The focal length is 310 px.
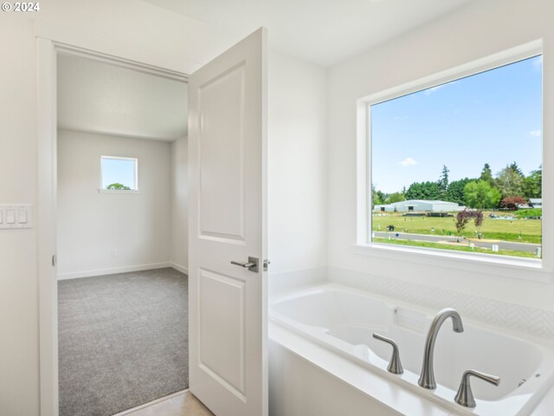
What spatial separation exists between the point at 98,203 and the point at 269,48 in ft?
14.7

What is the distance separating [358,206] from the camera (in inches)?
105

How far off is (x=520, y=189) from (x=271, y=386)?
6.05 ft

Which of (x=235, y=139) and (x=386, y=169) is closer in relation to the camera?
(x=235, y=139)

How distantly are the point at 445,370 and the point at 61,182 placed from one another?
578 centimetres

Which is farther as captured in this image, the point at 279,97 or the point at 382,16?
the point at 279,97

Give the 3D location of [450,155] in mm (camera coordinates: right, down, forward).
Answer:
(1219, -368, 2211)

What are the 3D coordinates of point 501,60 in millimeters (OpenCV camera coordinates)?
(1365, -897, 1913)

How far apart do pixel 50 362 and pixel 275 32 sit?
2.49 m

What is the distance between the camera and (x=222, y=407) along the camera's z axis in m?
1.81

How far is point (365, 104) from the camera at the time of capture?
8.84 feet

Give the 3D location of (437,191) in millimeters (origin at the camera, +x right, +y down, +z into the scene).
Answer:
(1167, -116, 2289)

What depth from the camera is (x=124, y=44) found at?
1.88m

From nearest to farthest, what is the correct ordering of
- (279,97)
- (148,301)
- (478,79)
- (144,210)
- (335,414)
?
(335,414) < (478,79) < (279,97) < (148,301) < (144,210)

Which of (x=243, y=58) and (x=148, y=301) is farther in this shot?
(x=148, y=301)

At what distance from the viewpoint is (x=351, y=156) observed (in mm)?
2693

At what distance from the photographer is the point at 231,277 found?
5.72 ft

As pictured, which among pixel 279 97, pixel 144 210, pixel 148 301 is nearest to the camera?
pixel 279 97

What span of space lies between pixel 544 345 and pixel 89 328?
3682 mm

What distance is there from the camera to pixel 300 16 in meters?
2.09

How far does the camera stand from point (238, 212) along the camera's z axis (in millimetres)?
1691

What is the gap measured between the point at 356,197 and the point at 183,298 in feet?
9.30

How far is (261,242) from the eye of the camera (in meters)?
1.55
